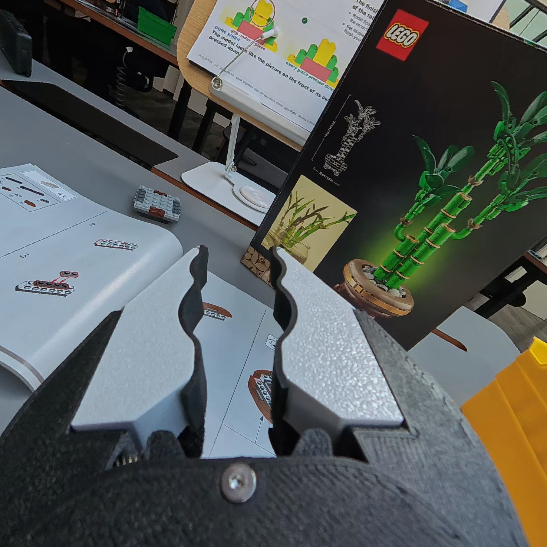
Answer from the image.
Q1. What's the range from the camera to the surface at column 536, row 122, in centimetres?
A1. approximately 21.8 cm

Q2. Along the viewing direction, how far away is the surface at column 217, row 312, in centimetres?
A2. approximately 26.7 cm

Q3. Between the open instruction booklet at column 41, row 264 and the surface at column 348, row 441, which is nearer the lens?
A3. the surface at column 348, row 441

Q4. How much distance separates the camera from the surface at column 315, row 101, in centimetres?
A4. approximately 36.5 cm

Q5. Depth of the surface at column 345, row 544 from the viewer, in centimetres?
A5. approximately 4.5 cm

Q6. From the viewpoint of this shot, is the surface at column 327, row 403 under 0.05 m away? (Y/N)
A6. N

